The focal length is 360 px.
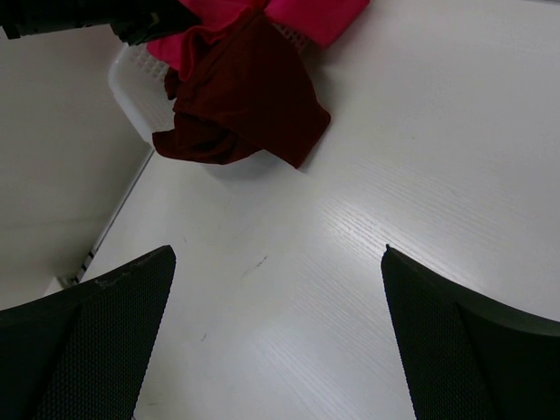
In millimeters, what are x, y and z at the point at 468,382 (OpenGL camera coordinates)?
(41, -38, -76)

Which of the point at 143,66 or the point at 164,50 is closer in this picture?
the point at 164,50

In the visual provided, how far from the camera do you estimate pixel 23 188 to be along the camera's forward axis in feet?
1.911

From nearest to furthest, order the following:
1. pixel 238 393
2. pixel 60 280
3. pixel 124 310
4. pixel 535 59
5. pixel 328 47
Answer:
pixel 124 310 → pixel 535 59 → pixel 238 393 → pixel 328 47 → pixel 60 280

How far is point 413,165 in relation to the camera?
1.246 ft

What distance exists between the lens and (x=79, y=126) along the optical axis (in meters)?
0.591

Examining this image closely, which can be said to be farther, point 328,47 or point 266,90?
point 328,47

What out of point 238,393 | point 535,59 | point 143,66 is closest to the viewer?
point 535,59

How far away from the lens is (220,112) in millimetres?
382

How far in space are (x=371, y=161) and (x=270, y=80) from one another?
0.480 feet

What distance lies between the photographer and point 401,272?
12.3cm

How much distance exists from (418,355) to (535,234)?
27.2 cm

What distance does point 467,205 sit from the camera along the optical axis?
0.341 metres

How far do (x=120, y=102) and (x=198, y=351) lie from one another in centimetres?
37.6

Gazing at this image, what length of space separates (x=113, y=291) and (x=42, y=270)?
2.312 ft

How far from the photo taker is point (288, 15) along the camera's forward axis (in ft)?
1.301

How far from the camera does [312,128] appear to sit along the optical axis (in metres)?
0.436

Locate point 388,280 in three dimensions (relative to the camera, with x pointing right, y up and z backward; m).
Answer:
(0.043, -0.028, -0.141)

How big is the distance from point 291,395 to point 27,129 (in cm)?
53.7

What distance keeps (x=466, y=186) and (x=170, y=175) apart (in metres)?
0.444

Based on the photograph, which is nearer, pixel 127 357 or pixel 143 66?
pixel 127 357

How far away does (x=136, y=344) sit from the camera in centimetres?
11.6

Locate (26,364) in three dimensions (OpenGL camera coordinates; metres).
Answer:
(-0.049, -0.030, -0.069)
